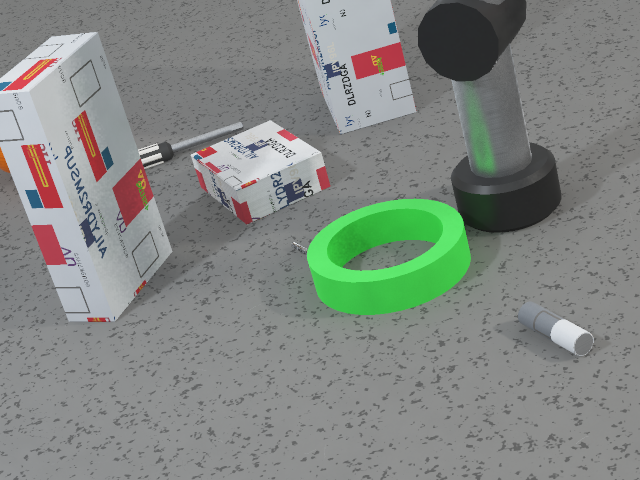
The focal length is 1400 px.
Depth reading at the box seen at [81, 177] in centimeters? Return JSON. -> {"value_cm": 90.0}
Depth reading at the battery seen at [555, 328] in centimeters? Return JSON. -> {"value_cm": 77.6}
Depth reading at the surface at [70, 241] in centimeters? Return JSON. -> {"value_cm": 90.6}
Depth reading at the surface at [275, 288] in centimeters? Return JSON. -> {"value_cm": 91.8}
Depth reading at the surface at [408, 35] in centimeters? Return JSON. -> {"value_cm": 126.1}
Depth reading at the surface at [89, 134] in centimeters? Return JSON. -> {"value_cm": 90.9}
